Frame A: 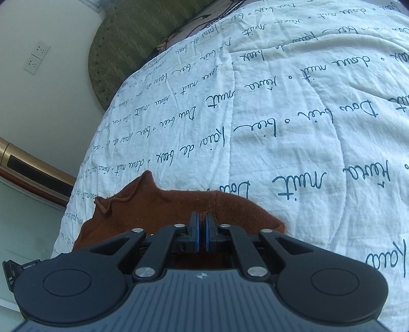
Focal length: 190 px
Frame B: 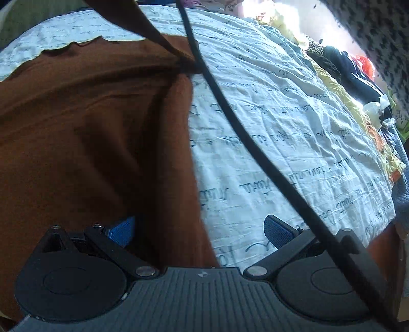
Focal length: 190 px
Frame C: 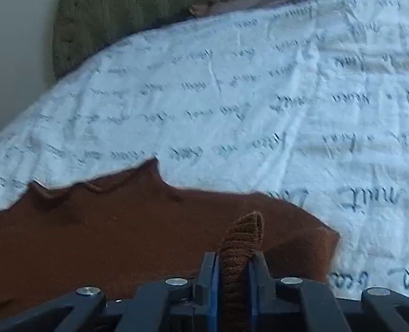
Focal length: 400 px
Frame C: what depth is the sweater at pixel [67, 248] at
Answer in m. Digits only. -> 0.327
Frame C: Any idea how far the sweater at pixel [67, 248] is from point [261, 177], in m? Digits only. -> 0.175
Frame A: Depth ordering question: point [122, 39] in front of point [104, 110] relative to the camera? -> Yes.
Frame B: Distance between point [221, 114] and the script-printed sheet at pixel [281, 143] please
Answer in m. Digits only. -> 0.099
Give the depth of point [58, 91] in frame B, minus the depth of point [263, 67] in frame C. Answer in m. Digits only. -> -0.253
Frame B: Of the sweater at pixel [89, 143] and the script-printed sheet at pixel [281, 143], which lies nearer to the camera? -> sweater
